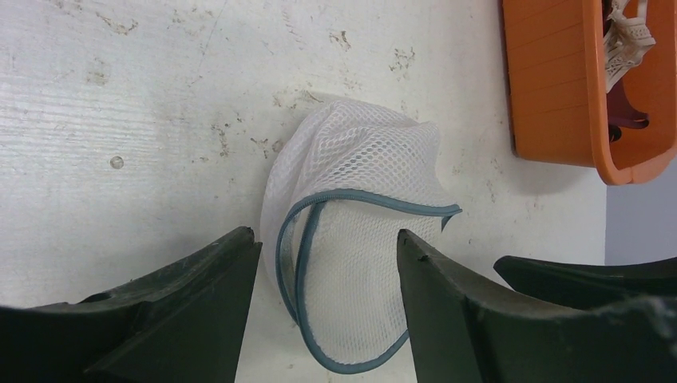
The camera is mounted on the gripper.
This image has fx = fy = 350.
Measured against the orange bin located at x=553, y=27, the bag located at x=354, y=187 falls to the left in the image.
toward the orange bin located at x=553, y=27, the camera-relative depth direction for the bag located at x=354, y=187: farther
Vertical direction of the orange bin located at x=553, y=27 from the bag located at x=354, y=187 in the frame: up
